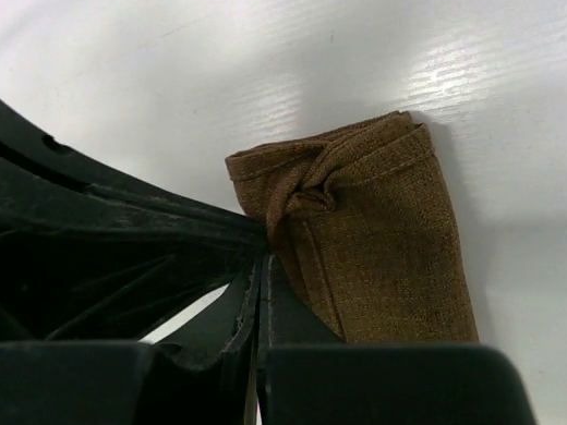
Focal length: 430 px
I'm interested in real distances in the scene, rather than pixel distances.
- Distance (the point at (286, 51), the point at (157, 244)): 10.9cm
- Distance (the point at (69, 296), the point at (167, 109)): 13.8cm
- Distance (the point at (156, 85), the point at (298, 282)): 13.8cm
